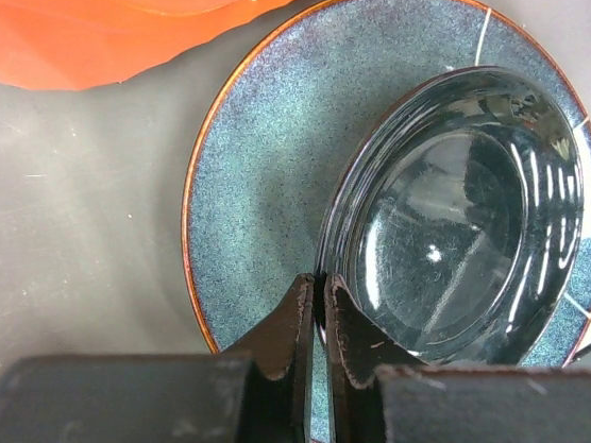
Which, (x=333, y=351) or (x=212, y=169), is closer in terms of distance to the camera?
(x=333, y=351)

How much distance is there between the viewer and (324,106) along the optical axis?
18.3 cm

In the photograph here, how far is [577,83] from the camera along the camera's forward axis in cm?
23.2

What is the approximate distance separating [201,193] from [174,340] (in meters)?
0.069

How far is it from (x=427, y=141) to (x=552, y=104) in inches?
2.06

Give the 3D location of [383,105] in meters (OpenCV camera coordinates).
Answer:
(0.041, -0.054, 0.192)

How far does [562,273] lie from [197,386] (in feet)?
0.673

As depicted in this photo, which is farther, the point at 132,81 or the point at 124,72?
the point at 132,81

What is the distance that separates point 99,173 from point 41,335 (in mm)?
69

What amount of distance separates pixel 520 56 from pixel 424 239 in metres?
0.103

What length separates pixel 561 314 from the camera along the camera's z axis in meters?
0.205

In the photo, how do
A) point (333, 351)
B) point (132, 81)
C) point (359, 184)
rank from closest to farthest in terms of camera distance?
point (333, 351)
point (359, 184)
point (132, 81)

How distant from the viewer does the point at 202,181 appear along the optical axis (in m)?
0.158

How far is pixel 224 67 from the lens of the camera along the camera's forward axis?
0.185 metres

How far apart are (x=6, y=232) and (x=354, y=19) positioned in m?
0.164

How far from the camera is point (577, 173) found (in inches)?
6.91

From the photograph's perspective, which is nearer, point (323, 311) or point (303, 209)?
point (323, 311)

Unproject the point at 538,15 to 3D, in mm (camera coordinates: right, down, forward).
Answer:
(135, -115, 225)

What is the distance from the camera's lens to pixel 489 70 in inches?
6.01

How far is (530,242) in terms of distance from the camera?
190 millimetres

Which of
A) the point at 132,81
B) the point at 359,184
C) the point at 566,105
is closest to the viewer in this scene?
the point at 359,184

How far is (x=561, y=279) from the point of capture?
188 mm

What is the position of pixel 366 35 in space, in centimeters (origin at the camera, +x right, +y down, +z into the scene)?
(3.1, -8.0, 17.9)
